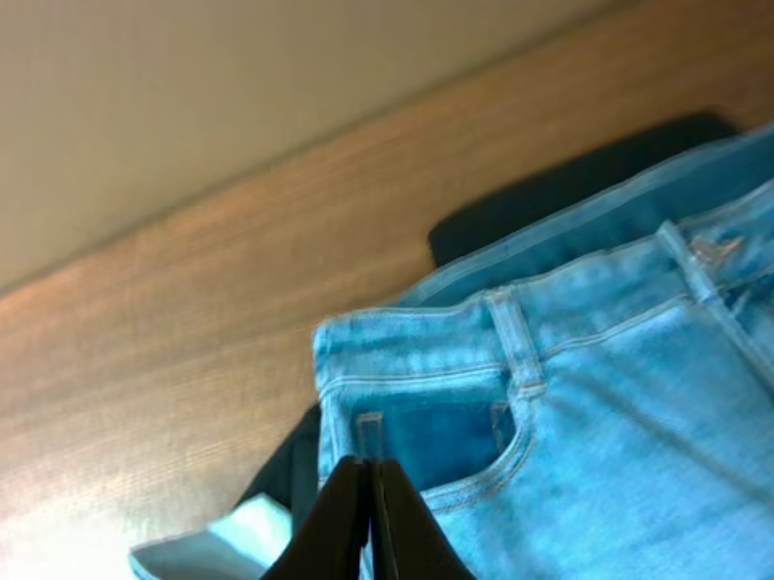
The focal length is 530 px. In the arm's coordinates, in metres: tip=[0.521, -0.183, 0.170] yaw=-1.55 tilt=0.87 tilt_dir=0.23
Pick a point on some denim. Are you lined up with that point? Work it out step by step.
Denim: at (616, 387)
Spot straight below the gripper: (451, 504)
Offset right in the image ≈ 0.074 m
Offset up in the image ≈ 0.047 m
Image right, in the arm's axes = (cos(yaw), sin(yaw)) = (cos(-1.55), sin(-1.55)) = (0.021, -1.000)
Image up, in the arm's axes = (-sin(yaw), cos(yaw)) = (1.000, 0.021)
Move = offset right × image right + offset up × image up = 0.074 × (0.021, -1.000) + 0.047 × (1.000, 0.021) = (0.049, -0.073) m
New position = tip + move = (0.521, -0.183) + (0.049, -0.073) = (0.570, -0.256) m
Length of the move = √(0.049² + (-0.073)²) = 0.088 m
Lined up (within 0.02 m)? 0.088 ≥ 0.02, so no
